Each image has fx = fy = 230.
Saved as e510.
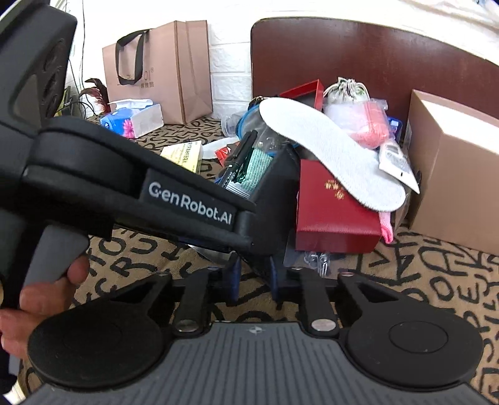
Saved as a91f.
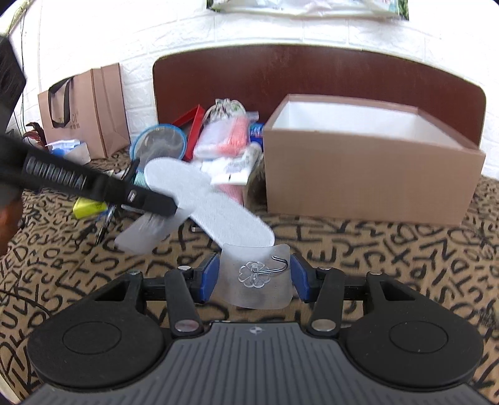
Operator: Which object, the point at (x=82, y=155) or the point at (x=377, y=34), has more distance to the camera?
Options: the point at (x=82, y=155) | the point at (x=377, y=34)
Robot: the point at (x=82, y=155)
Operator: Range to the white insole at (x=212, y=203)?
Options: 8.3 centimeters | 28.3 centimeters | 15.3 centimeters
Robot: 28.3 centimeters
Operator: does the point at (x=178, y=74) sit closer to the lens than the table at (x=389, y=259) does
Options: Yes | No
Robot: No
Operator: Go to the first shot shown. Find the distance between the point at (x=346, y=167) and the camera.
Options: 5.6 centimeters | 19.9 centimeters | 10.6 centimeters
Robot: 19.9 centimeters
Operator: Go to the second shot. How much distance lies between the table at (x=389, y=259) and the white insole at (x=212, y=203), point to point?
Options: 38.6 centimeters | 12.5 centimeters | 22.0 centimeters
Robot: 22.0 centimeters
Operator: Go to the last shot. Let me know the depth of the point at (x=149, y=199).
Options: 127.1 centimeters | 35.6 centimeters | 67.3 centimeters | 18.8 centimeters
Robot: 18.8 centimeters
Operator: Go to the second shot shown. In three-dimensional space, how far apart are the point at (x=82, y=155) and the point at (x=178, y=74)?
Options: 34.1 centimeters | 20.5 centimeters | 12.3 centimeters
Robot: 34.1 centimeters
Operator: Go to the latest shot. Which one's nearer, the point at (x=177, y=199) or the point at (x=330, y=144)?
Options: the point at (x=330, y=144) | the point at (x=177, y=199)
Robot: the point at (x=330, y=144)
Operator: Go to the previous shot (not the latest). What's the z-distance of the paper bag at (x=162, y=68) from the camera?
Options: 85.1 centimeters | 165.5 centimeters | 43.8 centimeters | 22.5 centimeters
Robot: 43.8 centimeters
